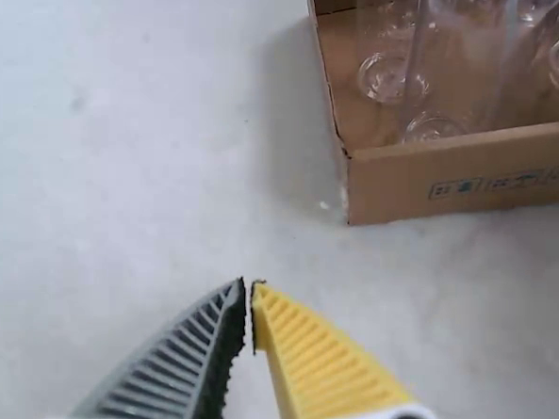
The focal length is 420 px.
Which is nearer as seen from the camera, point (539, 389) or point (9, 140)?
point (539, 389)

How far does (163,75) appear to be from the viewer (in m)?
0.265

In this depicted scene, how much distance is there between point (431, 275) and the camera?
17.9 centimetres

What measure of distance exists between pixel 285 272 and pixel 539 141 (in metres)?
0.110

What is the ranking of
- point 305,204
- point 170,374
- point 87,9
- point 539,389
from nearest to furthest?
point 170,374 → point 539,389 → point 305,204 → point 87,9

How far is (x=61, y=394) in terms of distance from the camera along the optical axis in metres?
0.176

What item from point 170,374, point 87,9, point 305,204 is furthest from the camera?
point 87,9

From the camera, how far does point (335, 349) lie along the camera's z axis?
0.098 meters

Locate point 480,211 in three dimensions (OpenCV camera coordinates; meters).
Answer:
(0.089, 0.001, 0.191)

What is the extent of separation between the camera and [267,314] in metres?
0.113

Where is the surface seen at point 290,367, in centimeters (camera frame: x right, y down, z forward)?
(0.2, 3.5, 9.4)

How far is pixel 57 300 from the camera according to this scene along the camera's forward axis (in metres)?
0.198

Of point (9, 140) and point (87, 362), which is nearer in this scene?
point (87, 362)

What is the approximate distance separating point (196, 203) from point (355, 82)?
0.363 feet

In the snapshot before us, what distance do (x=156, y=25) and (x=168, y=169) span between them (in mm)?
124

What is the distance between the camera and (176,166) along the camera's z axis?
0.228m

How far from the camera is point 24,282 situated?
20.6 centimetres

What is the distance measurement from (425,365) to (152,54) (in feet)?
0.790

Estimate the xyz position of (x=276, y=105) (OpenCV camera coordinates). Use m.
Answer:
(-0.002, -0.058, 0.239)

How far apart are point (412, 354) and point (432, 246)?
0.156 ft

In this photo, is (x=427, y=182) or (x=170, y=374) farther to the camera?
(x=427, y=182)

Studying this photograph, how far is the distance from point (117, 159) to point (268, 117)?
8.7cm

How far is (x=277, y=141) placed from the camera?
227 millimetres
